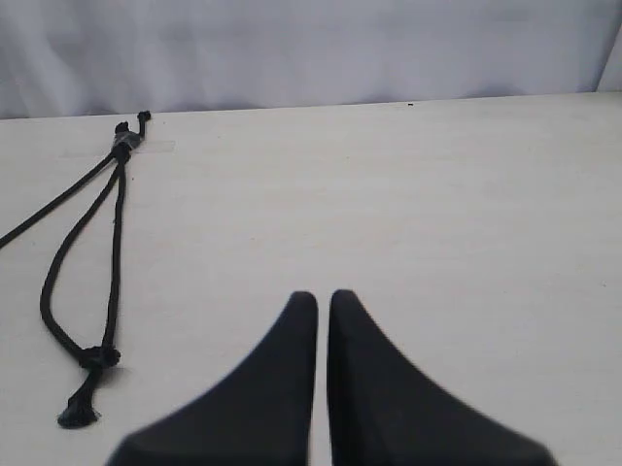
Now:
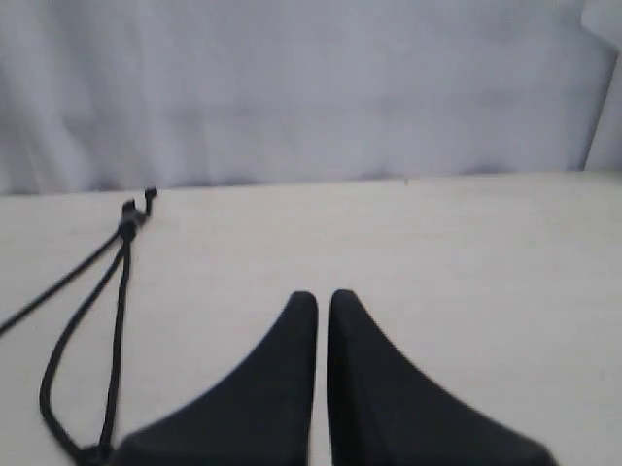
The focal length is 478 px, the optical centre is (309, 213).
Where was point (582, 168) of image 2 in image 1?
[595, 89]
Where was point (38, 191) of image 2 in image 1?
[28, 115]
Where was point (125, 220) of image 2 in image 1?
[119, 142]
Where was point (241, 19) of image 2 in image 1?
out of view
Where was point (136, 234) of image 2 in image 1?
[131, 156]
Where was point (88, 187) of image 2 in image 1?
[79, 111]
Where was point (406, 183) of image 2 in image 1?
[409, 106]
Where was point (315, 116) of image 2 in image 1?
[315, 33]
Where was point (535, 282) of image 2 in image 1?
[539, 201]
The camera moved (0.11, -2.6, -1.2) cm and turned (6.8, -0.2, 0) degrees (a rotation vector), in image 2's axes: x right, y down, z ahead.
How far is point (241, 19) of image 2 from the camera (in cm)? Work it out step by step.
Match in image 1: out of view, so can't triangulate
Depth by eye ≈ 62.5 cm
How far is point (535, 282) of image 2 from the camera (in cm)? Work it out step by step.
Match in image 1: (539, 201)
Lens distortion: small
Without the rotation = (539, 201) rotated by (-6.8, 0.2, 0) degrees = (542, 258)
Disparity in y = 258 − 282 = -24 px
Pixels from centre = 258 − 213 = 45 px
Depth = (focal length × move down − pixels from centre × move ahead) ÷ disparity = (478 × (-2.6) − 45 × (-1.2)) ÷ (-24) = (-1242.8 − (-54)) ÷ (-24) = -1188.8 ÷ (-24) = 49.5 cm
